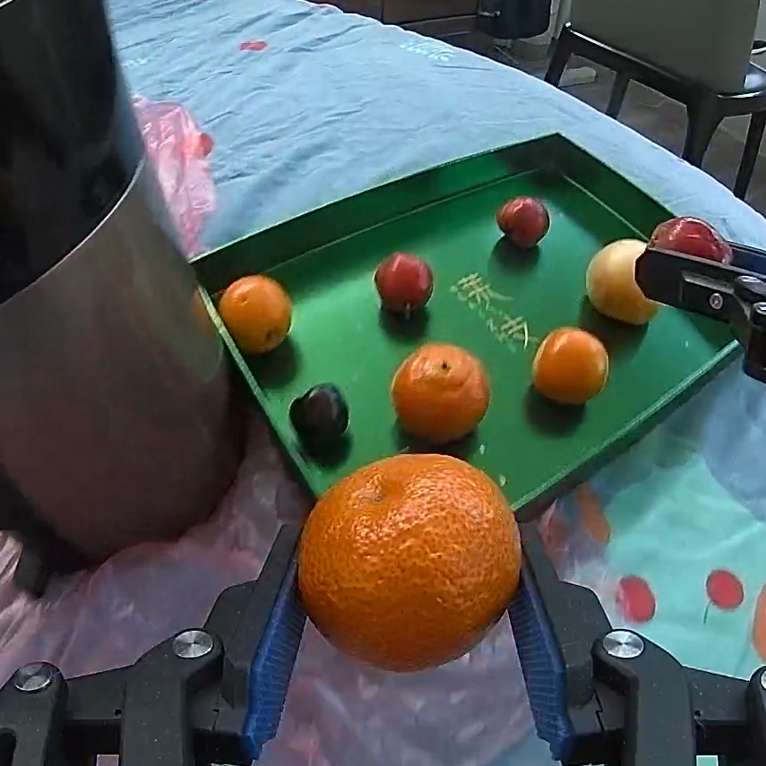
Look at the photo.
Q1. What's the camera depth reading for the tangerine at 408,559?
A. 85.8 cm B. 19.3 cm C. 40.7 cm D. 9.1 cm
A1. D. 9.1 cm

Q2. Jaw opening for the tangerine at 408,559?
A. 2.2 cm B. 4.2 cm
A2. B. 4.2 cm

